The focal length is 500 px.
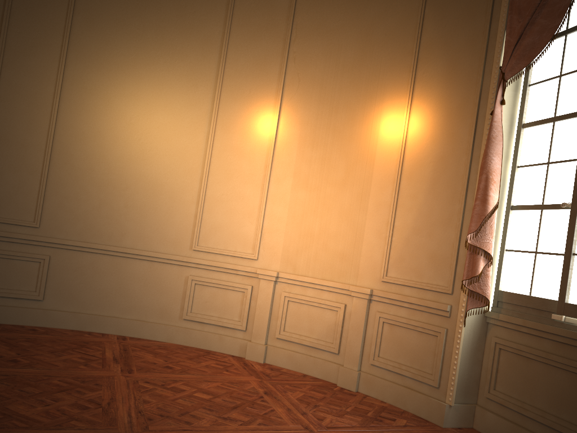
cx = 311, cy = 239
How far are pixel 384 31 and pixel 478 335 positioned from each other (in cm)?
279

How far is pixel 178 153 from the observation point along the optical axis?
5.16 m

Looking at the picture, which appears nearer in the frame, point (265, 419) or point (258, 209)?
point (265, 419)

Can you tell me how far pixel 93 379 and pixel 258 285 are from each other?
5.90 ft

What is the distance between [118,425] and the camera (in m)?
2.84

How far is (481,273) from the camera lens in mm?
3593

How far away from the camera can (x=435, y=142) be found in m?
4.08

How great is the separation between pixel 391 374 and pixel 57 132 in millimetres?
3959

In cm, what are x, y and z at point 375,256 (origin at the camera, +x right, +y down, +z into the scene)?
(56, 15, 436)

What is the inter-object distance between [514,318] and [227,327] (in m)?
2.74

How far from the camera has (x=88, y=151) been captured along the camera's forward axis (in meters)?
5.06

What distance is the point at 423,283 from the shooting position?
398 centimetres

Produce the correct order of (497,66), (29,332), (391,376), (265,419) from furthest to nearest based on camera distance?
1. (29,332)
2. (391,376)
3. (497,66)
4. (265,419)

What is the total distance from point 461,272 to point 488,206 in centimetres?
55

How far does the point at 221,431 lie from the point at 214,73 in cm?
362

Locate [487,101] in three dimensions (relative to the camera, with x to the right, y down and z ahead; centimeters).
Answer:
(132, -103, 375)

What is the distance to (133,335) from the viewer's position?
5090mm

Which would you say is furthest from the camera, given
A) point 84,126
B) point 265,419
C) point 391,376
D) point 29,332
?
point 84,126

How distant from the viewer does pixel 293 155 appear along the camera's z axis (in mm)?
4901

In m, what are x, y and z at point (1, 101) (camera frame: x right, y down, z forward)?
(-2.97, -1.32, 4.78)

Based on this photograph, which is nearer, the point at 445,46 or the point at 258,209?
the point at 445,46

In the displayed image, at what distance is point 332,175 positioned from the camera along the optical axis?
470 centimetres

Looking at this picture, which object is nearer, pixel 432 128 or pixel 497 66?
pixel 497 66
